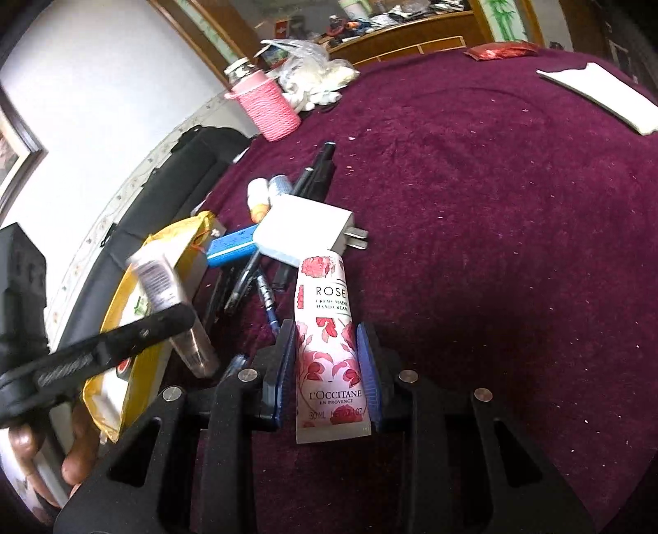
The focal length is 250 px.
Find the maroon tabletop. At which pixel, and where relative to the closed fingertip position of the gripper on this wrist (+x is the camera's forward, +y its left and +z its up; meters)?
[494, 266], offset (-0.015, -0.089, 0.037)

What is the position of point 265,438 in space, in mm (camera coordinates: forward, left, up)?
(122, 35, -100)

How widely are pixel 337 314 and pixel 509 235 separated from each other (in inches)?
4.27

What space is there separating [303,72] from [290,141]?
0.23m

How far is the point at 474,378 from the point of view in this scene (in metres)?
0.09

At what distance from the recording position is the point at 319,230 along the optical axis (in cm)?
16.0

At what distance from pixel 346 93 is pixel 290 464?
0.57m

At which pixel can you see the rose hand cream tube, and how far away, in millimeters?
[329,349], 107 millimeters

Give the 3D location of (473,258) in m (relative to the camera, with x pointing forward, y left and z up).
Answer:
(0.124, -0.082, 0.005)

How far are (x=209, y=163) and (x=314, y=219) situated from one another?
4.365 feet

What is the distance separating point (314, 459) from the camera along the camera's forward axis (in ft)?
0.34

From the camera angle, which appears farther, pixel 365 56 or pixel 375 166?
pixel 365 56

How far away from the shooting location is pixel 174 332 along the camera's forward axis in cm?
13.3

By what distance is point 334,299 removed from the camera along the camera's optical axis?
0.12 meters

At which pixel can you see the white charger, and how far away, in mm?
[304, 235], 160 mm

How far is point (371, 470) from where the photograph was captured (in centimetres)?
8.8

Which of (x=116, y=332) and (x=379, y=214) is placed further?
(x=379, y=214)

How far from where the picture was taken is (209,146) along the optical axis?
1213 mm

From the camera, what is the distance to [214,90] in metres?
1.36
